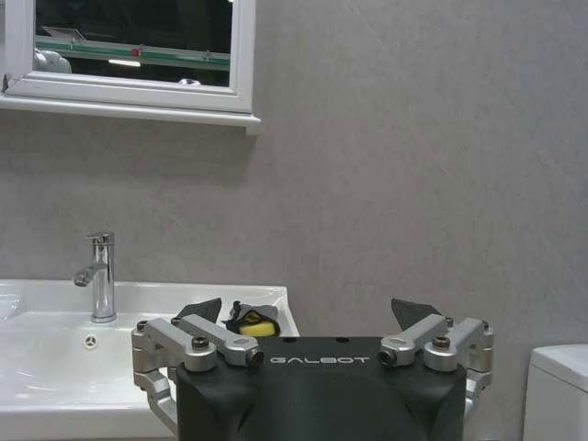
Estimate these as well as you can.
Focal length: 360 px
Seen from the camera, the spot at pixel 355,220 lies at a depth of 0.879 metres.
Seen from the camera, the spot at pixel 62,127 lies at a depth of 0.787 metres.
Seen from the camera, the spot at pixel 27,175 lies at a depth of 0.783 metres.
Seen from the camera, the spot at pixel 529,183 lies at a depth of 0.925 metres.
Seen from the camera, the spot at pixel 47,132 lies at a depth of 0.784 metres.
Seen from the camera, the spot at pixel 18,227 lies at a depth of 0.786 metres.
